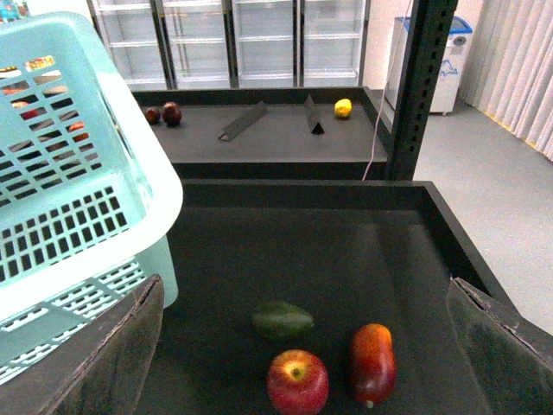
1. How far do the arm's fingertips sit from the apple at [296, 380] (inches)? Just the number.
14.8
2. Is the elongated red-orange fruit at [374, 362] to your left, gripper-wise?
No.
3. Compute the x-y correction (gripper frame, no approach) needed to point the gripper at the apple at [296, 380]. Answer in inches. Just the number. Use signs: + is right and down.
[0.6, 12.8]
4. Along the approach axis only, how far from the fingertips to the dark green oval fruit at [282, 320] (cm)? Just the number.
29.7
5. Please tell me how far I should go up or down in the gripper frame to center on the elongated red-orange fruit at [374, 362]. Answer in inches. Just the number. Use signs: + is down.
13.2
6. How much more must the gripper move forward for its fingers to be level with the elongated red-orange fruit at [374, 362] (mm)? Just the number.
220
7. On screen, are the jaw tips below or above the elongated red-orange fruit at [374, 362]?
Above.
